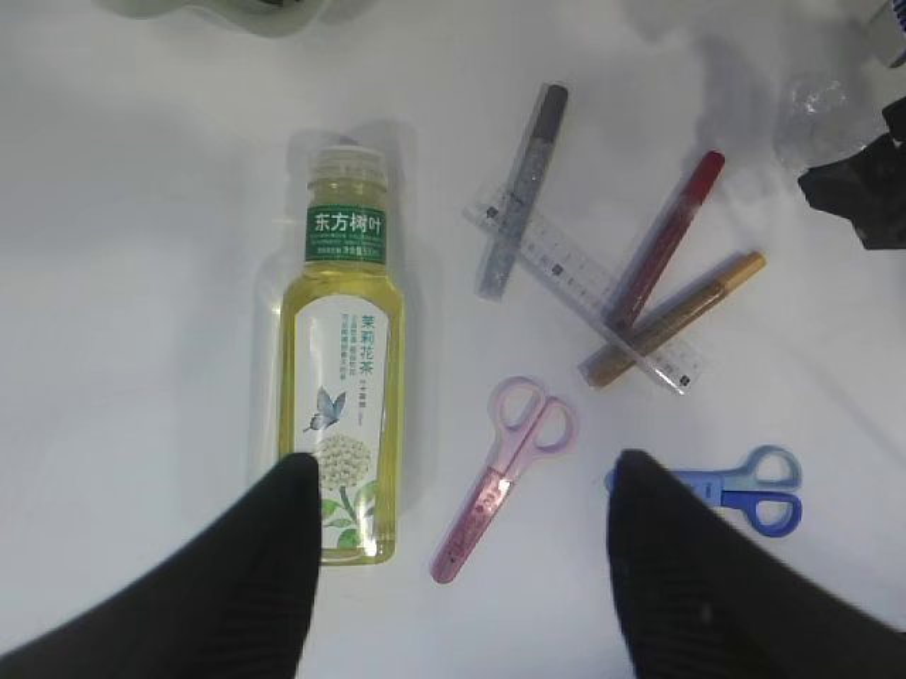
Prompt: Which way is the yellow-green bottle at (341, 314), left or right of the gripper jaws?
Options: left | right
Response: left

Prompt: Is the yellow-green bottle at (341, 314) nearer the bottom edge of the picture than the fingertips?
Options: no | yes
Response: no

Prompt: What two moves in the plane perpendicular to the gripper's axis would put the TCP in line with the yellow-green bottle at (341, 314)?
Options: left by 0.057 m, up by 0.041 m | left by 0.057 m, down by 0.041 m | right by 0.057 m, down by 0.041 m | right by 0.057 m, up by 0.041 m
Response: left by 0.057 m, down by 0.041 m

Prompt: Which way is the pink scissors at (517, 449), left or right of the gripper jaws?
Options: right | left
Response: right

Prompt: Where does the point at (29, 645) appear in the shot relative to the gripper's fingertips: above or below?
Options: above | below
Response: below

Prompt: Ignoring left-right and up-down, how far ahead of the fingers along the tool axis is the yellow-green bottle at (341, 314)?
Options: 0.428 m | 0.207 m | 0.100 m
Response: 0.207 m

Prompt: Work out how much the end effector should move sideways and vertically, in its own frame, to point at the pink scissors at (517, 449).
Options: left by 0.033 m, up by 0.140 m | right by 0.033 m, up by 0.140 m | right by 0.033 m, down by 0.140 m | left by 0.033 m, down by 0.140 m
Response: right by 0.033 m, down by 0.140 m

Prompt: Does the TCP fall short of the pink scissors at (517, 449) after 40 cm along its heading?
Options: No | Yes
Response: No

